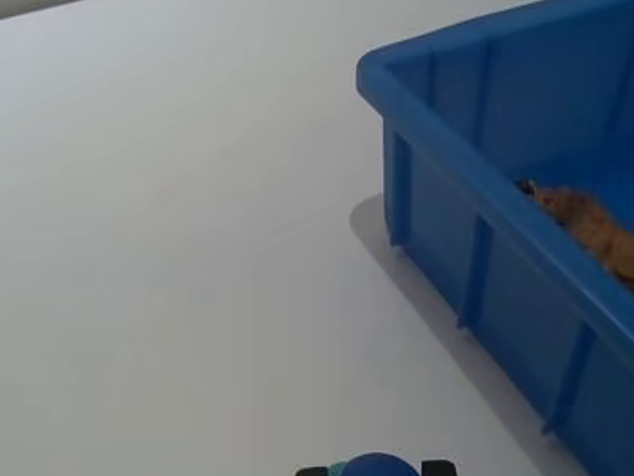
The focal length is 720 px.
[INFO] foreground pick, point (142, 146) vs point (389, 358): Point (389, 358)
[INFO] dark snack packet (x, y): Not visible
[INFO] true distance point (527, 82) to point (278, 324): 0.123m
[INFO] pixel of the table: (80, 224)
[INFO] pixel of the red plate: Not found
